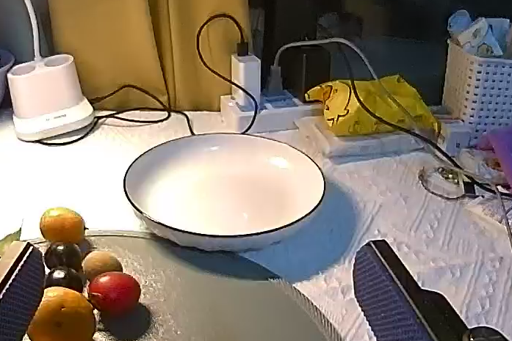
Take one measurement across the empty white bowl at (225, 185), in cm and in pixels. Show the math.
Physical size ≈ 17.5 cm
Edges: (131, 206), (325, 176)
Size in pixels = √((325 - 131)² + (206 - 176)²) = 196 px
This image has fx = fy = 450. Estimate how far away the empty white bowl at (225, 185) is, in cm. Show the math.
Depth = focal length × physical size / size in pixels = 450 × 17.5 / 196 = 40.2 cm
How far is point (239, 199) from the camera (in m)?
0.411
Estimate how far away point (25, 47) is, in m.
0.566
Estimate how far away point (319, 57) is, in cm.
54.1
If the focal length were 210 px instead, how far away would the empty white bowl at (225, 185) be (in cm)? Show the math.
Depth = focal length × physical size / size in pixels = 210 × 17.5 / 196 = 18.8 cm
